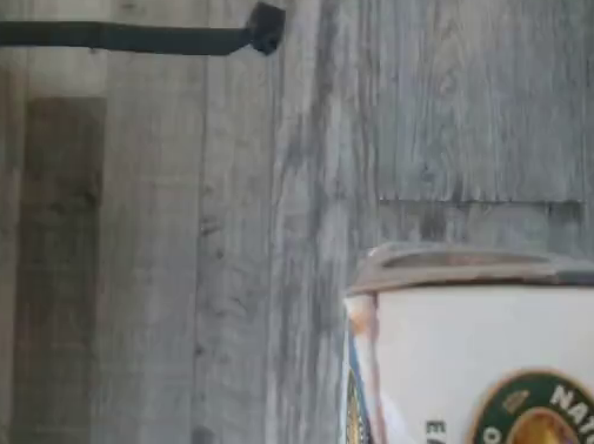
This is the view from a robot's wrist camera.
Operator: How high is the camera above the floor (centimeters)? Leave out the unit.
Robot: 46.0
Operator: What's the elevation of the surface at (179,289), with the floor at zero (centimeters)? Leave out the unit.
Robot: 0.0
